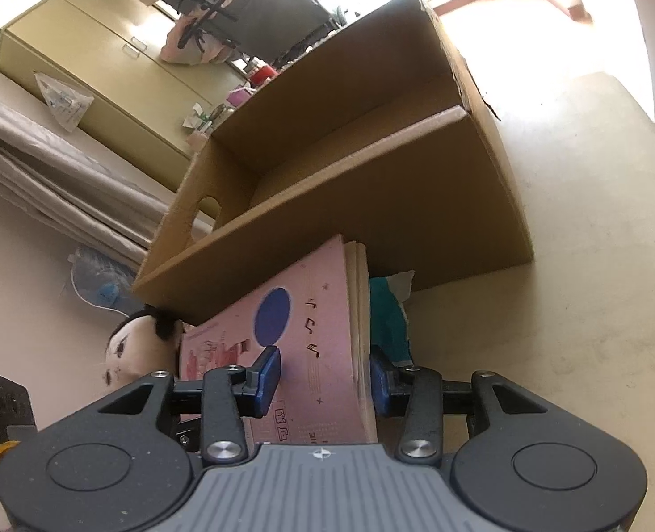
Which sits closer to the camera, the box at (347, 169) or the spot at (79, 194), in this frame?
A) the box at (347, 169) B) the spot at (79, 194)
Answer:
A
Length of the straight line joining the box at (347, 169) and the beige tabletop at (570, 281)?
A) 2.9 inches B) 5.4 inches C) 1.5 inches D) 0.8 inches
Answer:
B
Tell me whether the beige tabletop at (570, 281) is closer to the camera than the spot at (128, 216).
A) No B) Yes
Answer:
B
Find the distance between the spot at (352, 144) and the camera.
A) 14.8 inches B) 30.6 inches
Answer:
A
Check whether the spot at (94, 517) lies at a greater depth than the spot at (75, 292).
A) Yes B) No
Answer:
B
